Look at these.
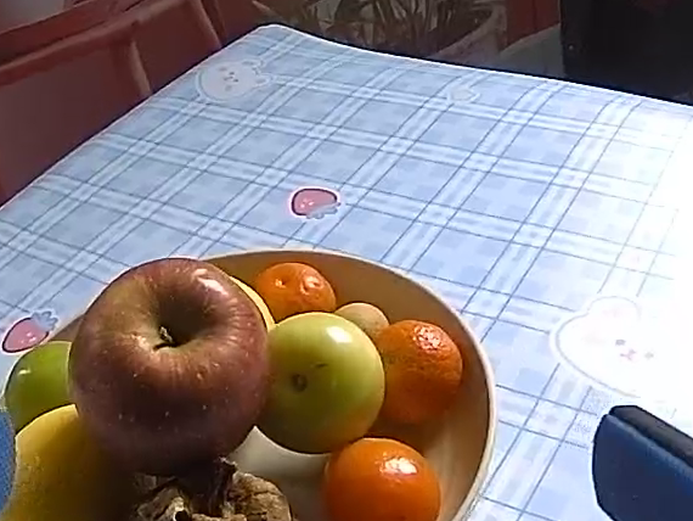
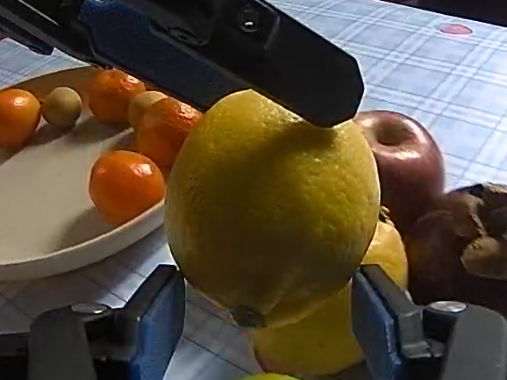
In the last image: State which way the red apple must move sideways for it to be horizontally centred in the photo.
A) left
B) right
A
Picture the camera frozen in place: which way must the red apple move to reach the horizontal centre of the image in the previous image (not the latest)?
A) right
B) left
A
